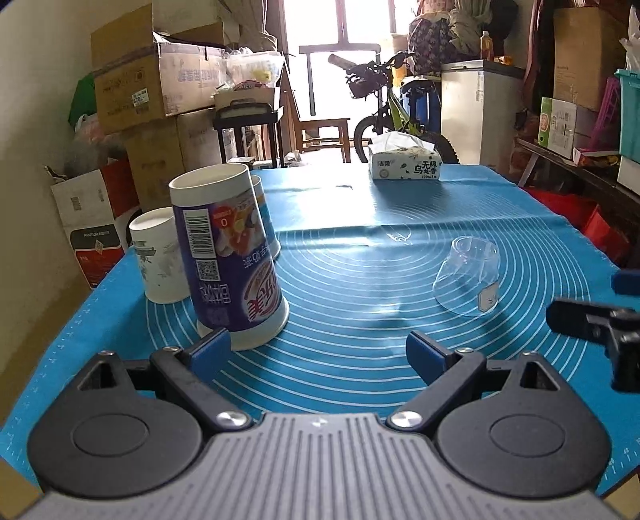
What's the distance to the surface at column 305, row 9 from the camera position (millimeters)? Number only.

2084

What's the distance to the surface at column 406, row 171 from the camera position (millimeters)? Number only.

515

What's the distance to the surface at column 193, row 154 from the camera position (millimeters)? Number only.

799

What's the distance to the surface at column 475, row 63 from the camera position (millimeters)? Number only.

1082

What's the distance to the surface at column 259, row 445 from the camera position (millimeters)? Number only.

51

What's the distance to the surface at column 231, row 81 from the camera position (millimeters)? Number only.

780

